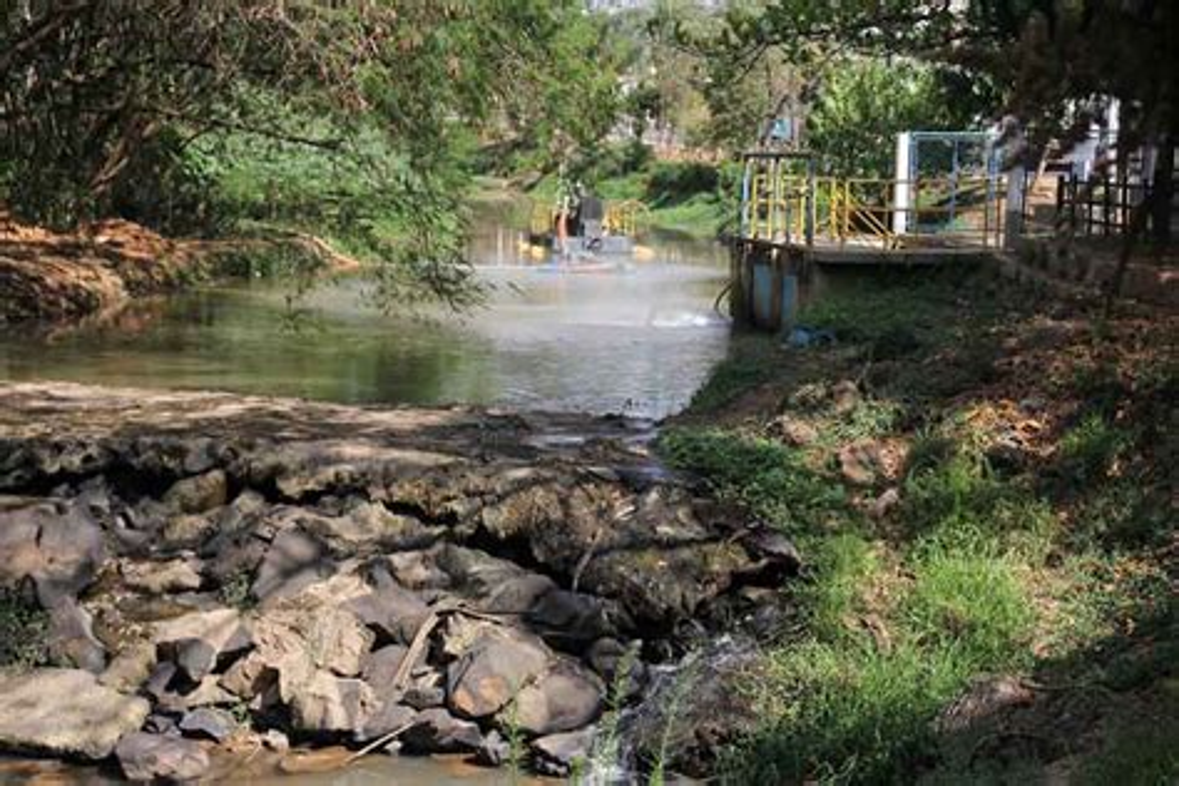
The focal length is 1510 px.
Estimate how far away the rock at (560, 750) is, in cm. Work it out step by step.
Edge pixels: (531, 750), (598, 735)
Actual size: about 38.8 cm
Size in the image = sqrt((598 - 531)^2 + (750 - 735)^2) = 69 px
Depth = focal length * actual size / size in the image = 1510 * 38.8 / 69 = 849.1 cm
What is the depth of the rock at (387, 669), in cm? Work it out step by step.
Edge pixels: (394, 644), (375, 689)
Actual size: about 30.3 cm
Size in the image = sqrt((394 - 375)^2 + (689 - 644)^2) = 49 px
Depth = focal length * actual size / size in the image = 1510 * 30.3 / 49 = 933.7 cm
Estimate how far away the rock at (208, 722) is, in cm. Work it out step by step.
Edge pixels: (181, 716), (238, 729)
Actual size: about 33.9 cm
Size in the image = sqrt((238 - 181)^2 + (729 - 716)^2) = 58 px
Depth = focal length * actual size / size in the image = 1510 * 33.9 / 58 = 882.6 cm
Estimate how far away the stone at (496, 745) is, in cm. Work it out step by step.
Edge pixels: (494, 729), (494, 765)
Actual size: about 20.7 cm
Size in the image = 765 - 729 = 36 px
Depth = focal length * actual size / size in the image = 1510 * 20.7 / 36 = 868.2 cm
